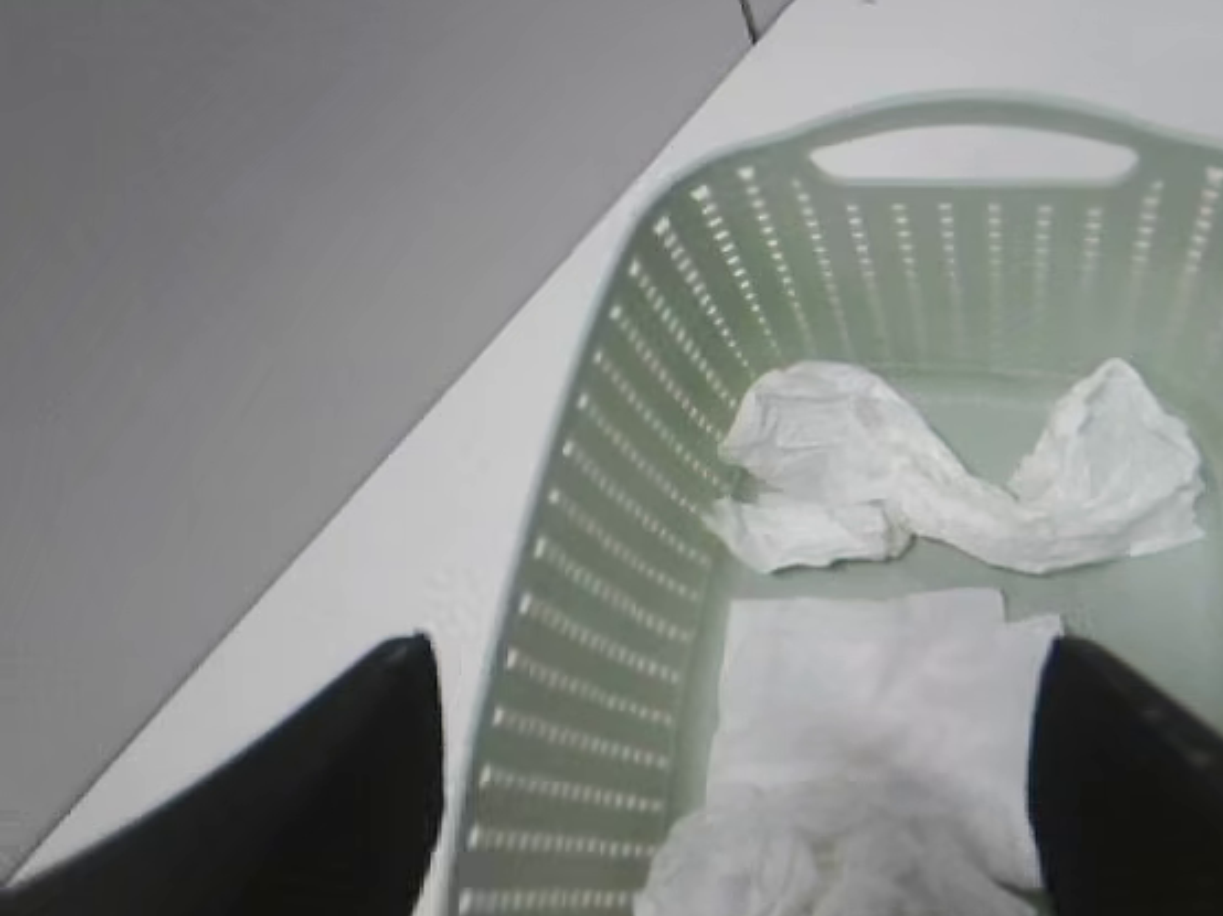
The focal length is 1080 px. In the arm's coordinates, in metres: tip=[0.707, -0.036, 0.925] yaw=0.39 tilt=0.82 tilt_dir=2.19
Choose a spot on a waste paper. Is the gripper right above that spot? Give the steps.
Waste paper: pixel (928, 486)
Spot straight below the gripper: (869, 833)
Gap right in the image ≈ 0.019 m
Gap up in the image ≈ 0.087 m
Image right, in the arm's axes = (cos(yaw), sin(yaw)) = (cos(0.39), sin(0.39)) = (0.925, 0.380)
Image up, in the arm's axes = (-sin(yaw), cos(yaw)) = (-0.380, 0.925)
Move = gap right × image right + gap up × image up = 0.019 × (0.925, 0.380) + 0.087 × (-0.380, 0.925) = (-0.015, 0.088) m
Goal = tip + move = (0.707, -0.036) + (-0.015, 0.088) = (0.692, 0.052) m
Distance to move = √((-0.015)² + 0.088²) = 0.089 m
Lined up (within 0.02 m)? 0.089 ≥ 0.02, so no
